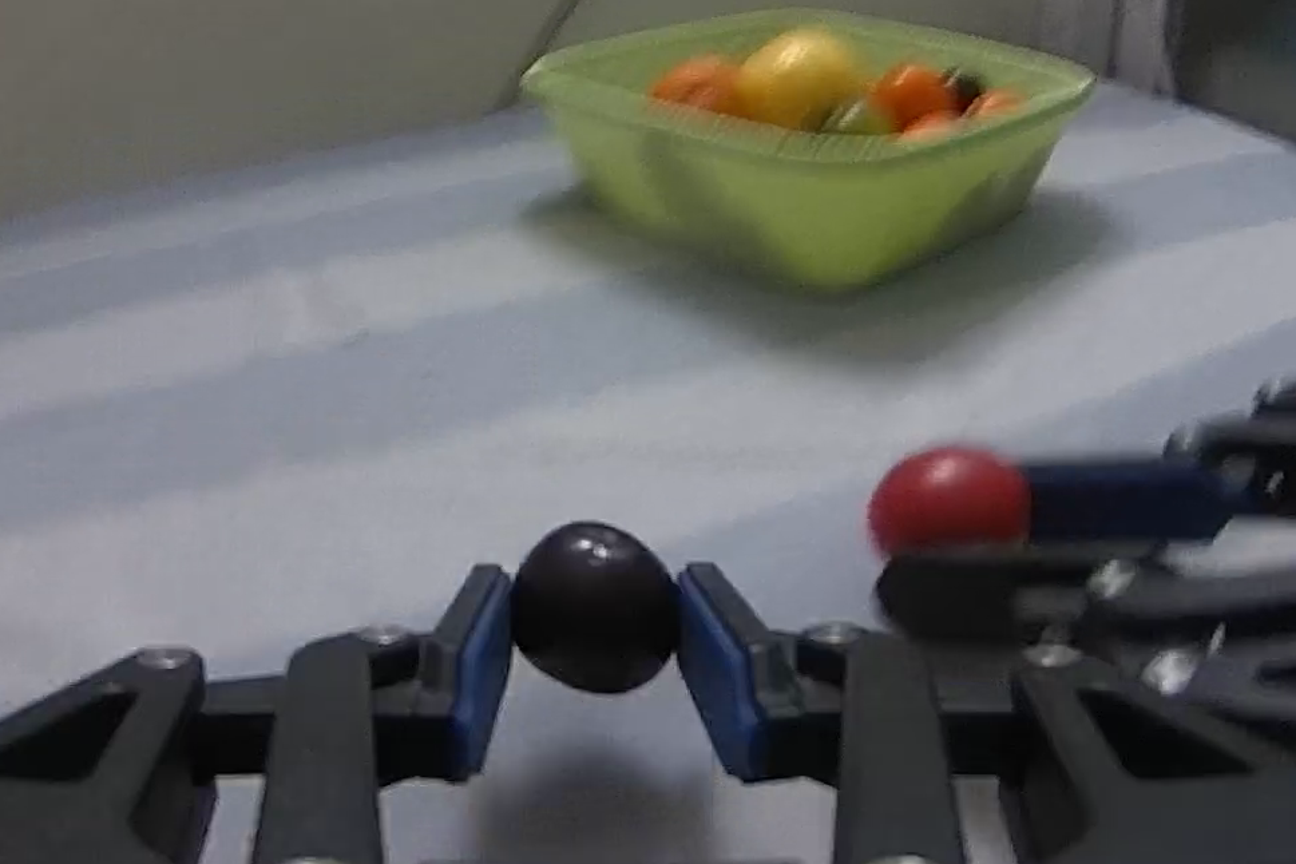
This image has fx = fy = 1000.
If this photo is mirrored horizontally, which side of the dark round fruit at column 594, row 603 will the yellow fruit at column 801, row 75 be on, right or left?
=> left
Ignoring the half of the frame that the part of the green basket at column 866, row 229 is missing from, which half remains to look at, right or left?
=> right
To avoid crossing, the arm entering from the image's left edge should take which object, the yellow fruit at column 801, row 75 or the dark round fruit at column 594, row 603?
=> the dark round fruit
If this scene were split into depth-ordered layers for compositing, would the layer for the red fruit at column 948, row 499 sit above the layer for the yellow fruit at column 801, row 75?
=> yes
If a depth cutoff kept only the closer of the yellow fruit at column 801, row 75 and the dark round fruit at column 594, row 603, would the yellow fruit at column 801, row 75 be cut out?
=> yes
